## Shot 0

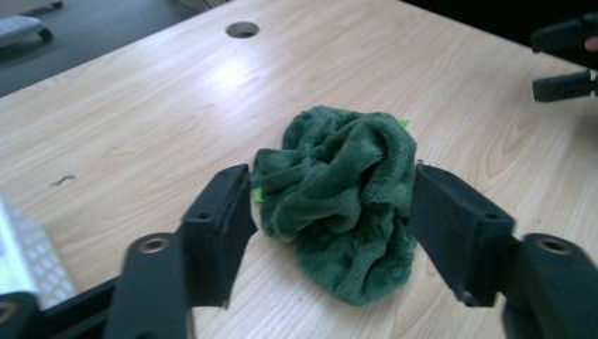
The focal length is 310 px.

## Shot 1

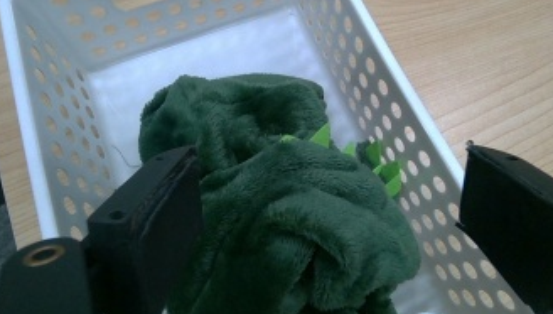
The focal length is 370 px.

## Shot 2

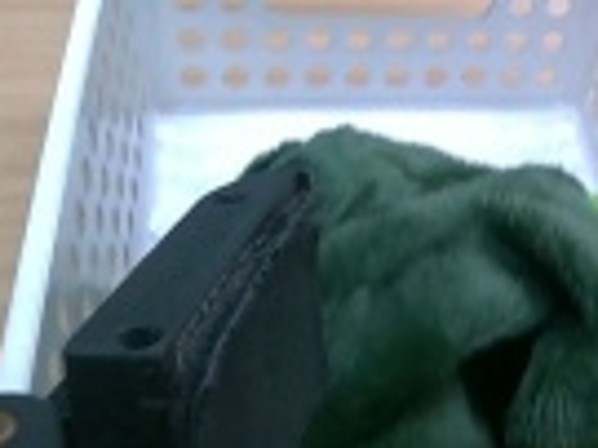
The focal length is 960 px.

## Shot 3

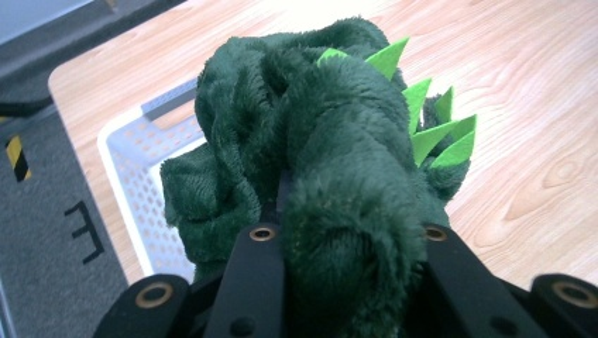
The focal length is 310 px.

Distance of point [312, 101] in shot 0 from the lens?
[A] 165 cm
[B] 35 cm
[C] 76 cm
[B]
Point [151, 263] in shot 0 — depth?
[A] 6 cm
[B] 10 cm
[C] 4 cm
[A]
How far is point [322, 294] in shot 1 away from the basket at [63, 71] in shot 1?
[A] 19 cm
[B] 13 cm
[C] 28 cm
[A]
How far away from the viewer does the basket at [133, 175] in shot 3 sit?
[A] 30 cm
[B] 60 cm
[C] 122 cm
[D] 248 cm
[A]
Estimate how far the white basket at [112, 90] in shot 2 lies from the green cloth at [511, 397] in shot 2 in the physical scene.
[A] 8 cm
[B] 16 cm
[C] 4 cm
[B]
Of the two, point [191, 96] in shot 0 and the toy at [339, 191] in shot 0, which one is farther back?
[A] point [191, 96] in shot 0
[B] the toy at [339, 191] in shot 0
[A]
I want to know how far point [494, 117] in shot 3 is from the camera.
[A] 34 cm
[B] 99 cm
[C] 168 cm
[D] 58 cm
[A]
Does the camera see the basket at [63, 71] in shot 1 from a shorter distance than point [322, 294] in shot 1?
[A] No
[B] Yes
[A]
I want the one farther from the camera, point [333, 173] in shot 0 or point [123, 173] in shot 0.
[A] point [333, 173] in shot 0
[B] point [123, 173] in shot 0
[B]
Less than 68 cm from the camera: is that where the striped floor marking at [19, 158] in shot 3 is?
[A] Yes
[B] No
[B]
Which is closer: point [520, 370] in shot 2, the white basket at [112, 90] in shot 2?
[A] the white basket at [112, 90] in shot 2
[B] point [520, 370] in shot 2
[B]
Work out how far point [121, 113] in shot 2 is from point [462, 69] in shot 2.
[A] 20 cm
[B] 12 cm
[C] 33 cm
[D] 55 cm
[B]
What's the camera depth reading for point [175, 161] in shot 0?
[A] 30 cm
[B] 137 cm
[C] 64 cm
[A]
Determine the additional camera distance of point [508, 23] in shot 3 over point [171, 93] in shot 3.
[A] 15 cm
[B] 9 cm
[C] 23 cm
[B]
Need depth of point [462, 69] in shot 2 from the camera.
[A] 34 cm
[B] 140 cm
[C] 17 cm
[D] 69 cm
[A]
